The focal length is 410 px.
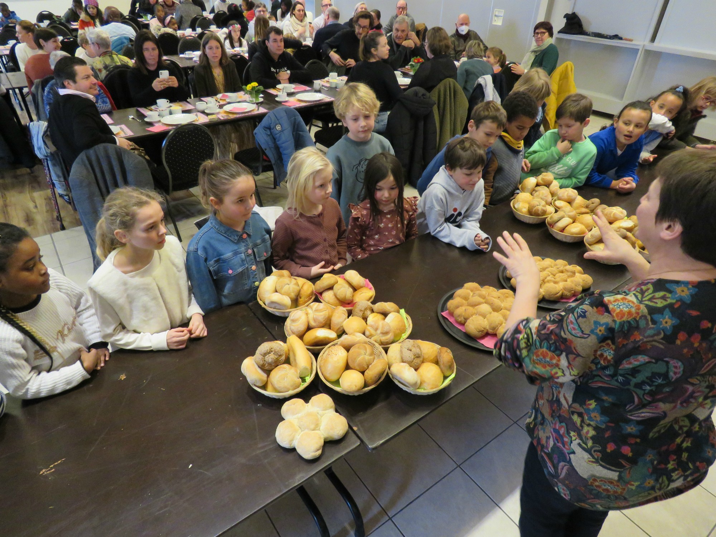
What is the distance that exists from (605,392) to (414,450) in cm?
122

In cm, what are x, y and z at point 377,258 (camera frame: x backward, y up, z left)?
(-181, 4, -9)

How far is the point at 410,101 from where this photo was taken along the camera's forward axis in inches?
141

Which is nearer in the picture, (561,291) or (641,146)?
(561,291)

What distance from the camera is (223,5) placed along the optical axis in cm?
875

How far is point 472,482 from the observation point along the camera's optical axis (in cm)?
179

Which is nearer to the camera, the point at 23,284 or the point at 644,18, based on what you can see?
the point at 23,284

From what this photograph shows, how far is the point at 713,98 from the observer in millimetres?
2930

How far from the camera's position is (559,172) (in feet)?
8.25

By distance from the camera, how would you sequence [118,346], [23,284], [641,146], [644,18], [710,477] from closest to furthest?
[23,284] < [118,346] < [710,477] < [641,146] < [644,18]

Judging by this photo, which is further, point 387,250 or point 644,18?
point 644,18

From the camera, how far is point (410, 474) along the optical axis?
1.81 meters

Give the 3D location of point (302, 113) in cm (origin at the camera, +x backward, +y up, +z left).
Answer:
(-414, 155, 56)

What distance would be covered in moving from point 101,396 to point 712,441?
1.59 meters

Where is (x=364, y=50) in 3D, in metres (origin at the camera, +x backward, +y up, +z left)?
(-3.73, 1.97, -0.06)

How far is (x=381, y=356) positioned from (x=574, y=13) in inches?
292

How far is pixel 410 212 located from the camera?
6.95 feet

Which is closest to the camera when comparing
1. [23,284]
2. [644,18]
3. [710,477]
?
[23,284]

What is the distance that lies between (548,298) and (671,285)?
78cm

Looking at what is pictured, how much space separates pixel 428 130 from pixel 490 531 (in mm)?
3233

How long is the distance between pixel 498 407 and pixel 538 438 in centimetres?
111

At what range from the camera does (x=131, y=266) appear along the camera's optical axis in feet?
4.76

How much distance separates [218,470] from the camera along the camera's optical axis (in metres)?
1.02
